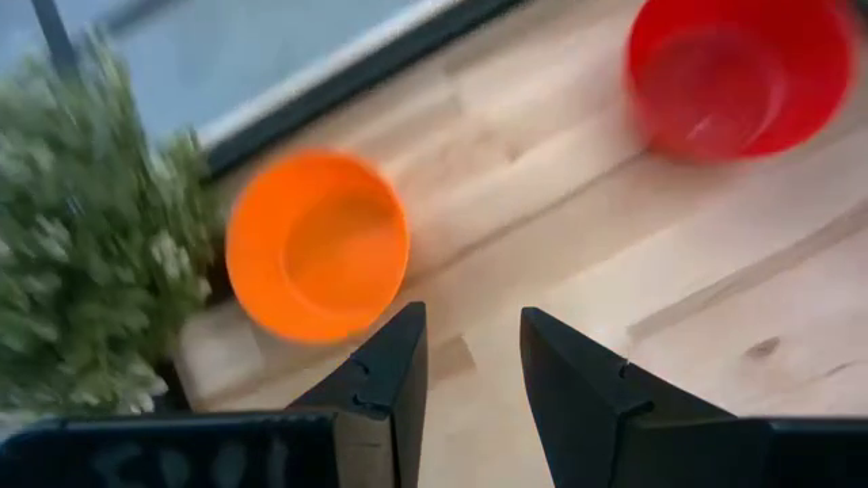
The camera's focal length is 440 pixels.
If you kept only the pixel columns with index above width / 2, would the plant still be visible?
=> no
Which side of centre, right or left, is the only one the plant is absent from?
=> right
